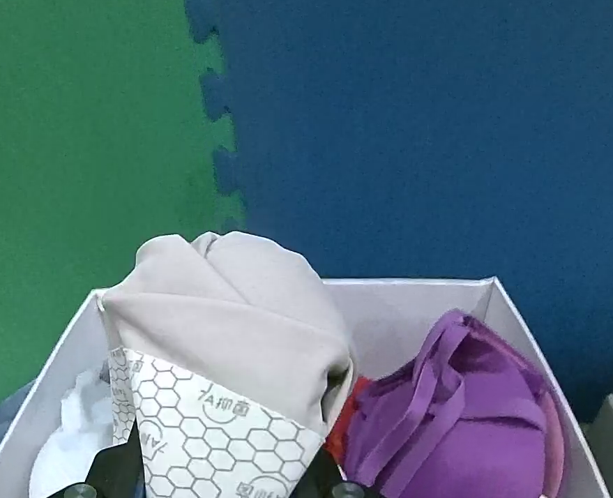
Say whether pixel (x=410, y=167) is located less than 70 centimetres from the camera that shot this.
yes

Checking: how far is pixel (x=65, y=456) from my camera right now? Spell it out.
fifteen centimetres

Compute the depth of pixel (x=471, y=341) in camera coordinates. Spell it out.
twenty-one centimetres

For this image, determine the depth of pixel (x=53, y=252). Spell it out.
forty-two centimetres

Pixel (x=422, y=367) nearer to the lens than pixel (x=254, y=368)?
no

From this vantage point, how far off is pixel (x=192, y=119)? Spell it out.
thirty-six centimetres

